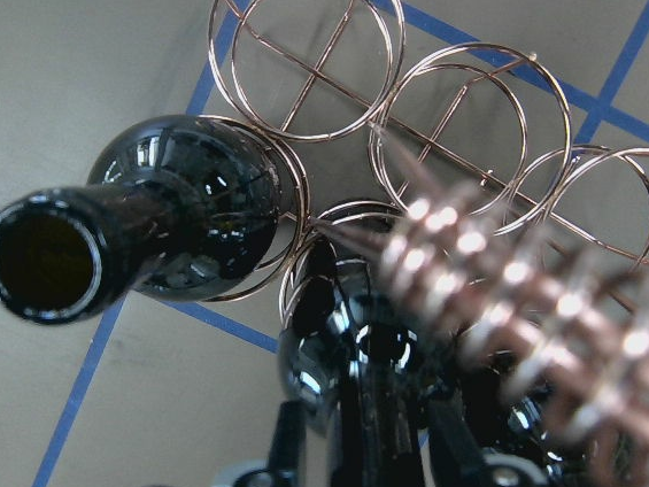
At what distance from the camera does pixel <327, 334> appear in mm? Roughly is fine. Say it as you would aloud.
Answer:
one hundred ninety-nine millimetres
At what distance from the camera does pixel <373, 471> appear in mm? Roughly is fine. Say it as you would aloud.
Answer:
one hundred thirty-six millimetres
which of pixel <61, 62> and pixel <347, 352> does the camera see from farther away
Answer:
pixel <61, 62>
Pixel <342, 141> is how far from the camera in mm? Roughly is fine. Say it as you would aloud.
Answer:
three hundred forty-seven millimetres
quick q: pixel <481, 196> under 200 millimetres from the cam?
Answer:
no
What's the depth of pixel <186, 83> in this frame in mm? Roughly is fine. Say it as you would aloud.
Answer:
three hundred forty-three millimetres
